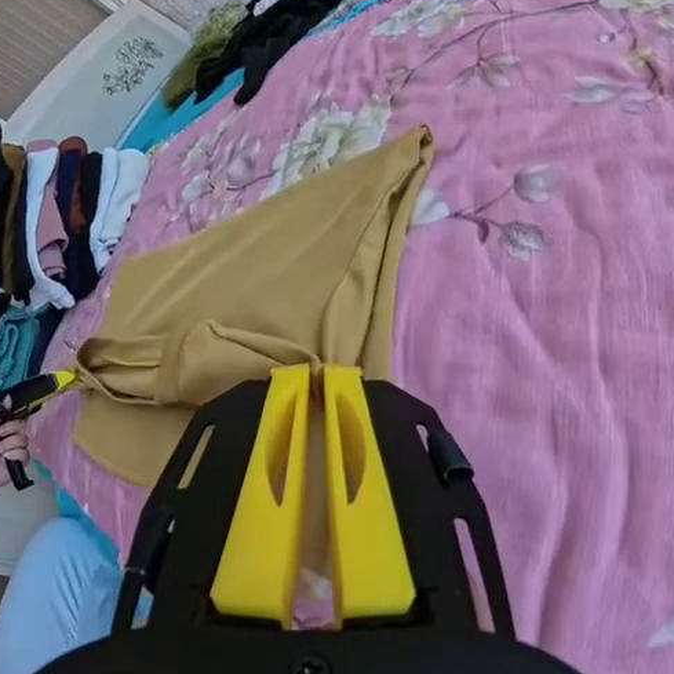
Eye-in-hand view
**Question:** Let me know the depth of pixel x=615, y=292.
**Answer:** 0.159 meters from the camera.

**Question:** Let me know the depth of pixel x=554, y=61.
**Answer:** 0.244 meters from the camera.

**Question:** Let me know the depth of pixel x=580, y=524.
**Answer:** 0.128 meters from the camera.

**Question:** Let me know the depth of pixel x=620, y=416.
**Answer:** 0.137 meters from the camera.

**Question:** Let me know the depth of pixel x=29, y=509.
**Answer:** 1.168 meters from the camera.

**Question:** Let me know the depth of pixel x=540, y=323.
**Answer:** 0.177 meters from the camera.

